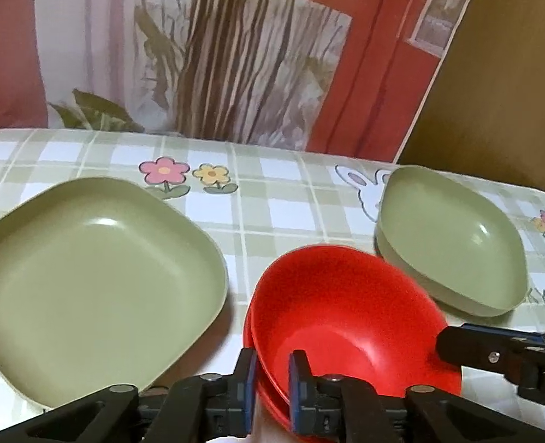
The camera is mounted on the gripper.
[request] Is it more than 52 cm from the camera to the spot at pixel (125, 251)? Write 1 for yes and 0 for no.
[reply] 0
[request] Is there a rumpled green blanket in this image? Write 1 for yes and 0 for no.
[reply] 0
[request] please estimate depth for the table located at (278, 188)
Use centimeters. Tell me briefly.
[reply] Measured from the camera, the table located at (278, 188) is 33.5 cm away.
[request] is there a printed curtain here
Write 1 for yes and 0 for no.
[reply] 1
